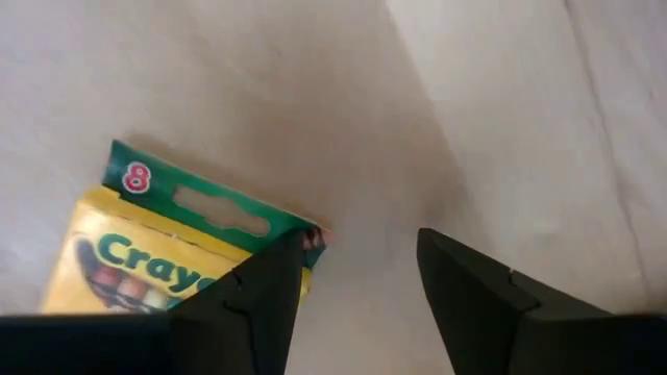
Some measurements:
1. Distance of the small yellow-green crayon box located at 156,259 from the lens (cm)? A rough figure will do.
Approx. 10 cm.
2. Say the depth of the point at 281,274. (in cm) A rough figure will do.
Approx. 8 cm.
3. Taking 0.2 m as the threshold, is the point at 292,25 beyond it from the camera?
No.
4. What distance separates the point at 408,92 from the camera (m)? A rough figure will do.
Approx. 0.10 m.
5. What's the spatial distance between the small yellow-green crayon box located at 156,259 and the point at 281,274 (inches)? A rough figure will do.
Approx. 2 in.
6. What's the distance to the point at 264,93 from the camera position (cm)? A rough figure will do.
Approx. 10 cm.
